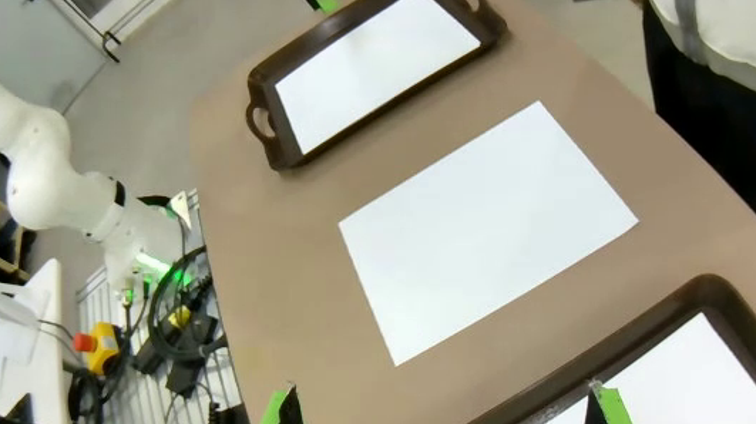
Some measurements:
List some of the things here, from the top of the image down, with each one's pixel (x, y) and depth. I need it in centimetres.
white paper sheet: [520, 204], 56.4 cm
red emergency stop button: [83, 343], 81.7 cm

